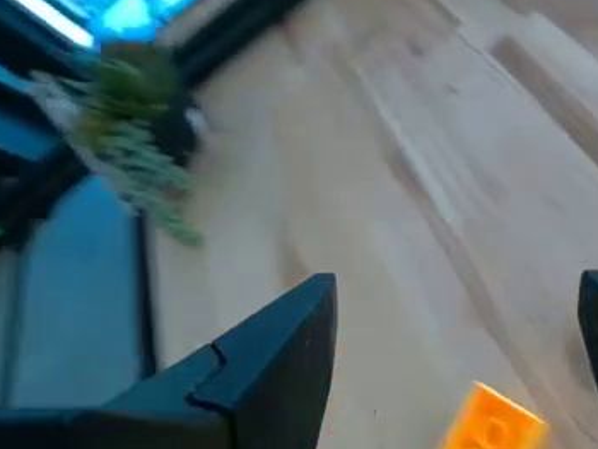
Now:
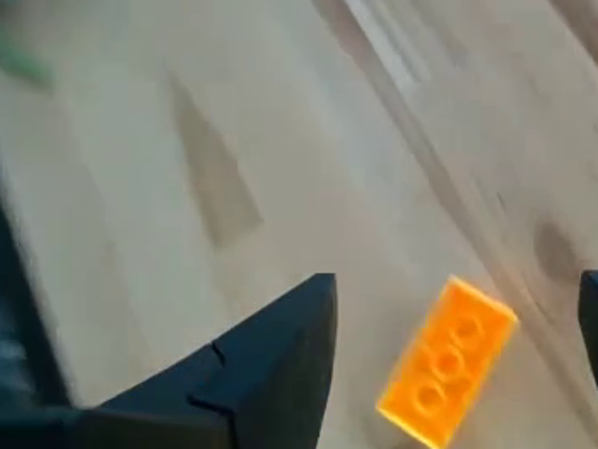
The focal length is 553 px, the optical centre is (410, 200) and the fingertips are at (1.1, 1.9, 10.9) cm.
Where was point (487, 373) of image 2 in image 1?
out of view
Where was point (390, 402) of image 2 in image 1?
out of view
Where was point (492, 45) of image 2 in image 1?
[529, 186]
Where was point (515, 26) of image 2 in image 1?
[548, 167]
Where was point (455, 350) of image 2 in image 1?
out of view
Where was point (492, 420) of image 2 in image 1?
out of view
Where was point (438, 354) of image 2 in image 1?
out of view
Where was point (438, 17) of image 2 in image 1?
[483, 166]
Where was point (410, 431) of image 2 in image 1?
out of view
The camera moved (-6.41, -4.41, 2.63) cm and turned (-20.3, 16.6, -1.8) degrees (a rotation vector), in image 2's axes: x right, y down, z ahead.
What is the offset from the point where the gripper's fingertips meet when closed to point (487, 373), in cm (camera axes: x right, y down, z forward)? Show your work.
In image 1: out of view, so can't triangulate
Depth ≈ 24.8 cm
Right of the camera = (x - centre x) × depth / focal length = (487 - 410) × 24.8 / 553 = 3.5 cm
Down from the camera = (y - centre y) × depth / focal length = (373 - 200) × 24.8 / 553 = 7.8 cm
Offset = (right, down, depth) - fingertips = (3.5, 7.8, 24.8) - (1.1, 1.9, 10.9) = (2.4, 5.9, 13.9) cm
If I closed now, would that point be between the fingertips? no
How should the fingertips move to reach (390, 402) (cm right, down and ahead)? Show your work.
In image 1: out of view, so can't triangulate
Depth ≈ 23.4 cm
Right of the camera = (x - centre x) × depth / focal length = (390 - 410) × 23.4 / 553 = -0.8 cm
Down from the camera = (y - centre y) × depth / focal length = (402 - 200) × 23.4 / 553 = 8.5 cm
Offset = (right, down, depth) - fingertips = (-0.8, 8.5, 23.4) - (1.1, 1.9, 10.9) = (-1.9, 6.6, 12.5) cm
If I closed now, would that point be between the fingertips? no
